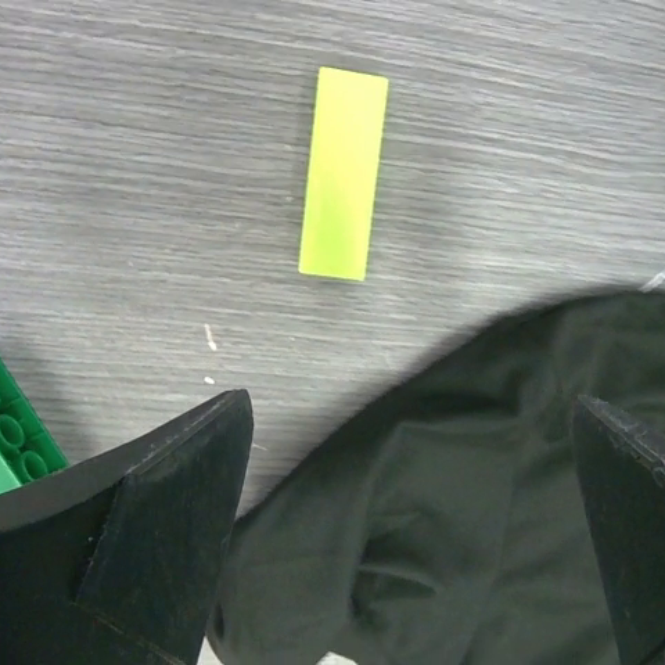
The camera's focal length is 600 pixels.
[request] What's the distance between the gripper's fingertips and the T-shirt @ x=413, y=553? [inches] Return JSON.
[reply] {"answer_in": 5}
